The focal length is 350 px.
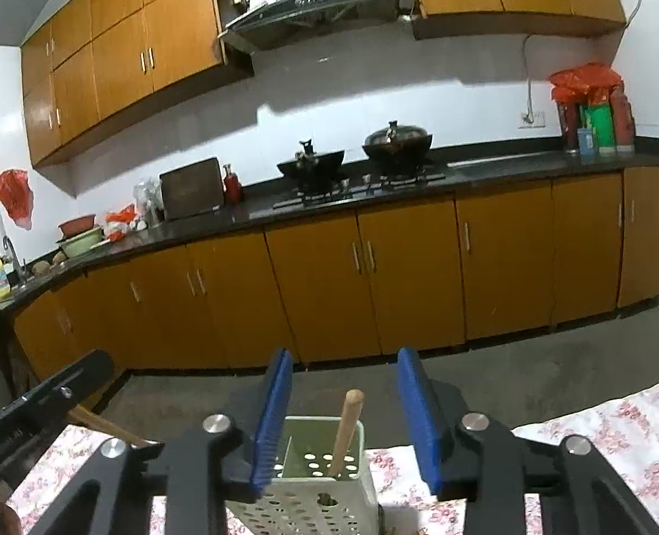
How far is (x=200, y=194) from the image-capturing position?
1941 millimetres

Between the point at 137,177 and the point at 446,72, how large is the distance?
1979 millimetres

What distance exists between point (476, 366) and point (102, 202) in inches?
100.51

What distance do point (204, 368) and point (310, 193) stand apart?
105.8cm

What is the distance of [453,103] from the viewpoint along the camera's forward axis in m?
1.631

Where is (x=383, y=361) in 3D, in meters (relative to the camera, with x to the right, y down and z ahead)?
(0.250, 0.438, 1.586)

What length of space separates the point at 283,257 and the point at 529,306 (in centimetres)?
108.3

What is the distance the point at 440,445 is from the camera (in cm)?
7.3

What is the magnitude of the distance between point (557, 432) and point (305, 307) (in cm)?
124.3

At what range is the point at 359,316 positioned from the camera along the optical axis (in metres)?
1.491

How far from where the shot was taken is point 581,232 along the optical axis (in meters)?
1.206

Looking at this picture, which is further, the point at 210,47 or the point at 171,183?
the point at 171,183

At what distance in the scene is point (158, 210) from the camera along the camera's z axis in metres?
2.019

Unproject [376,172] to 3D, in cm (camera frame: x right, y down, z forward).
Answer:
(23.2, -47.6, 171.7)

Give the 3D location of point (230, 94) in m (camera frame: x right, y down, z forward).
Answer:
(-0.572, -0.984, 1.788)

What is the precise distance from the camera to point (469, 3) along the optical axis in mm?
1133

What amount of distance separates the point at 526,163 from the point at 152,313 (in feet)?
6.383

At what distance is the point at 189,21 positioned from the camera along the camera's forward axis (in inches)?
51.71

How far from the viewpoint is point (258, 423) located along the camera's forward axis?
8.3cm

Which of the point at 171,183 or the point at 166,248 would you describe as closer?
the point at 166,248
